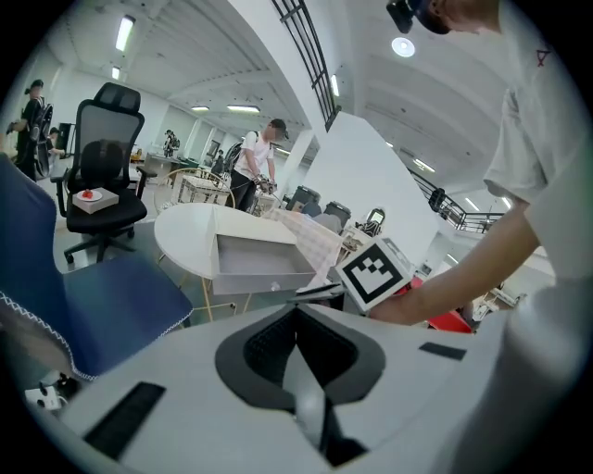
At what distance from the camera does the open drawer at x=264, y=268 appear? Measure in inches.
It's 14.1 in away.
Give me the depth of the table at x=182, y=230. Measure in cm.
Somewhere near 32.4 cm.
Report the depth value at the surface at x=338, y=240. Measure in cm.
I'd say 137.8 cm.
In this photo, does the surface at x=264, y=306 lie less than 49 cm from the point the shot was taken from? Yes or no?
no
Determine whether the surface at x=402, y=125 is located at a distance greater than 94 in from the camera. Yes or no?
yes
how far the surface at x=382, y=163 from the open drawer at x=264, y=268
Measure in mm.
I get 4171 mm.
